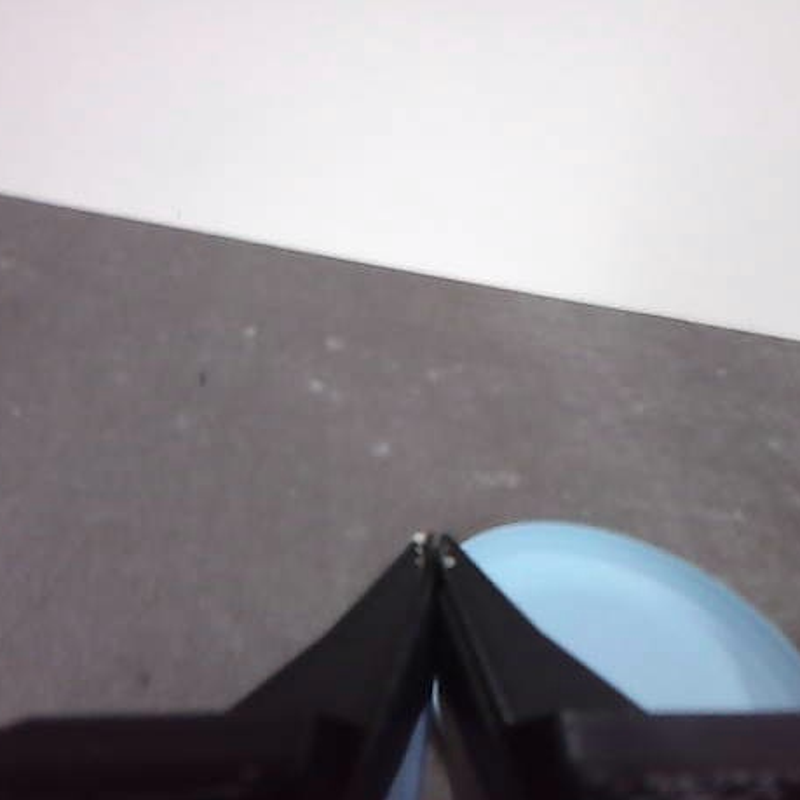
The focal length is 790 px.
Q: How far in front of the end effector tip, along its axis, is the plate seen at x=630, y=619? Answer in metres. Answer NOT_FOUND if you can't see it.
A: 0.243 metres
